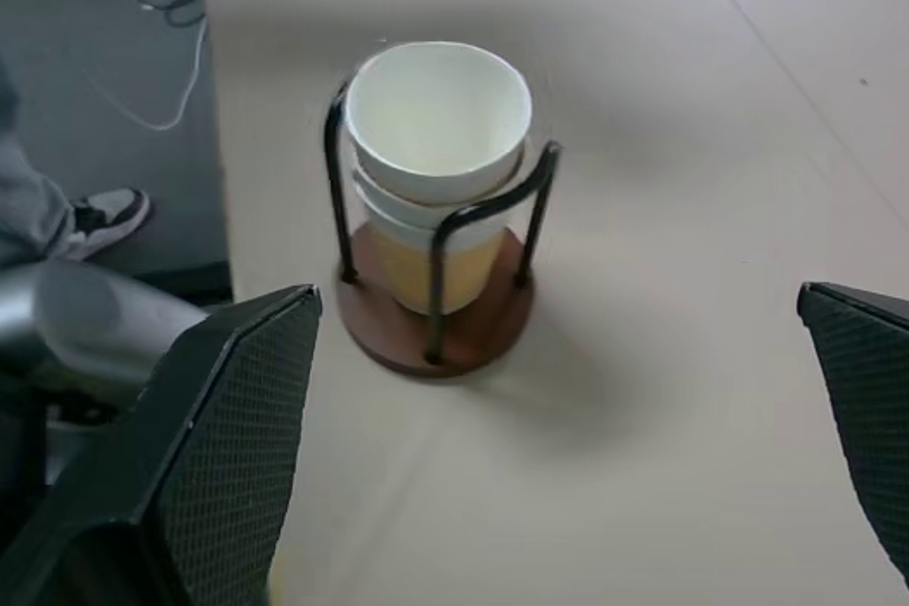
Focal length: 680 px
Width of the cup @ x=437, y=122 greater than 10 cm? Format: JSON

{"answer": false}

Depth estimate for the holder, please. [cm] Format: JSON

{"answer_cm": 32.2}

